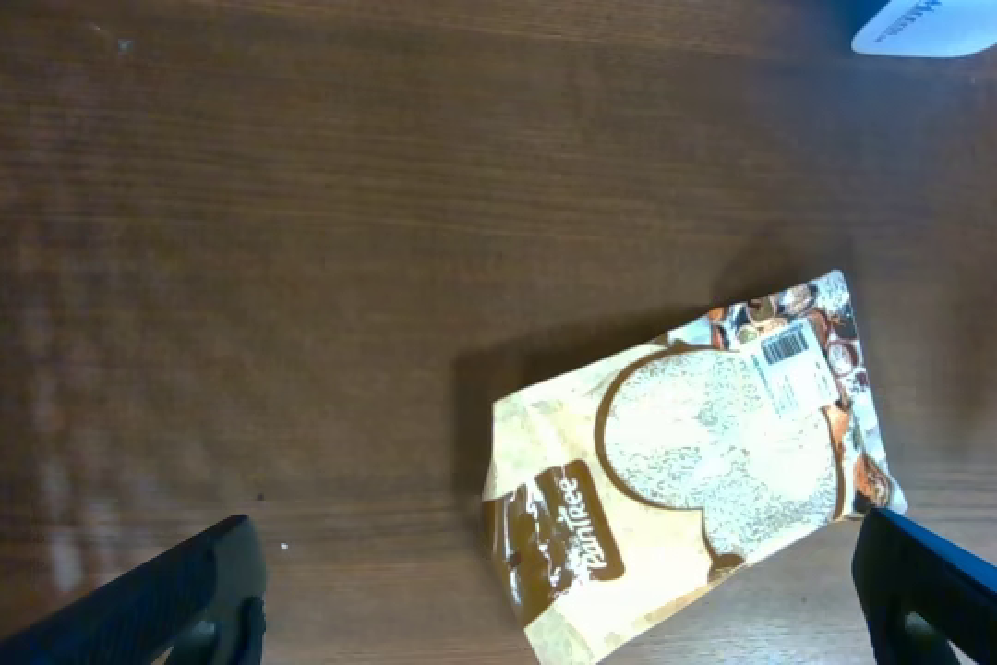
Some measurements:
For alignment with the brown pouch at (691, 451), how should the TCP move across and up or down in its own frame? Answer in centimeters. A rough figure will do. 7cm right and 13cm down
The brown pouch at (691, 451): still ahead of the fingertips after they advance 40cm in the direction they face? no
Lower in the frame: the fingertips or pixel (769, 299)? the fingertips
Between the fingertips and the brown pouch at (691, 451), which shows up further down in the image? the fingertips
